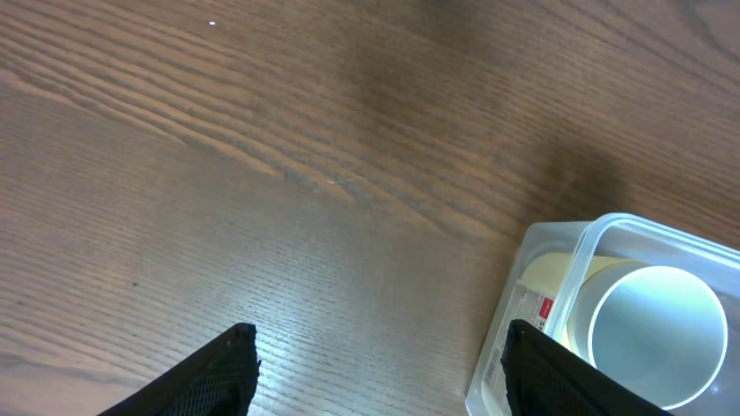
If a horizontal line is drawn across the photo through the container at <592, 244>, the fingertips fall below it.
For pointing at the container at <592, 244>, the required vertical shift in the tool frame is down.
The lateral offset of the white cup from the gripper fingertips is 173 mm right.
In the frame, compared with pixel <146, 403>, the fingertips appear higher.
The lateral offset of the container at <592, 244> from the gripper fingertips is 122 mm right.
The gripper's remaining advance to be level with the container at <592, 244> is 106 mm.
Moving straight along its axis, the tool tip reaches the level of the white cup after 109 mm.
